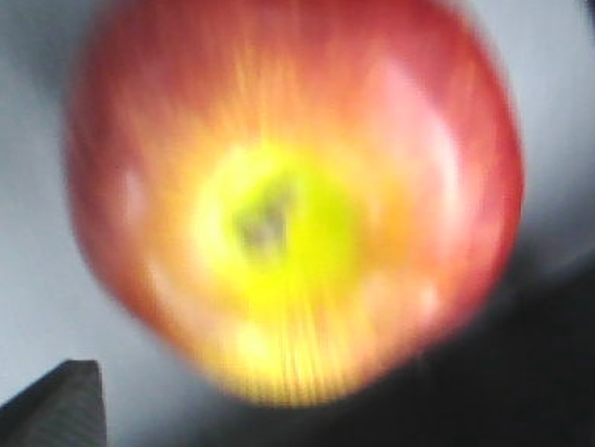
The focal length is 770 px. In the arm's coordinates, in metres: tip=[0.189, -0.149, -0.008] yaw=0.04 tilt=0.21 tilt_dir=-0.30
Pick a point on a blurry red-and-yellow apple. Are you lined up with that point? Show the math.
Blurry red-and-yellow apple: at (294, 187)
Where the gripper would land: (334, 375)
Offset right in the picture ≈ -0.006 m
Offset up in the picture ≈ 0.034 m
Picture right, in the arm's axes = (cos(yaw), sin(yaw)) = (cos(0.04), sin(0.04)) = (0.999, 0.040)
Picture up, in the arm's axes = (-sin(yaw), cos(yaw)) = (-0.040, 0.999)
Move = offset right * picture right + offset up * picture up = -0.006 * (0.999, 0.040) + 0.034 * (-0.040, 0.999) = (-0.007, 0.034) m
New position = tip + move = (0.189, -0.149) + (-0.007, 0.034) = (0.182, -0.115) m
Distance to move = sqrt((-0.007)^2 + 0.034^2) = 0.035 m
Lined up (within 0.02 m)? 0.035 >= 0.02, so no
